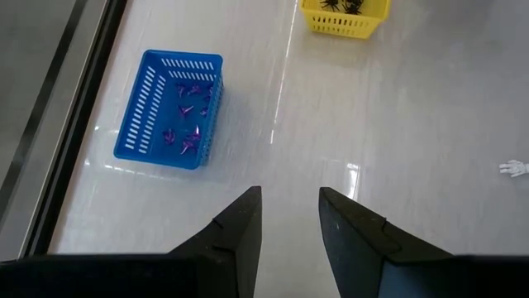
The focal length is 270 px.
From the camera's perspective, should a hand pushing the small purple decoration at (169, 136) sideways toward the gripper start on its left or right side?
(A) left
(B) right
=> A
From which side should air be blown at the small purple decoration at (169, 136) to move it toward the photo's middle, right or left?
(A) right
(B) left
=> B
After a left-right mirror of this image, would the part of the blue basket at (173, 71) sit in the left or right half?
(A) left
(B) right
=> B
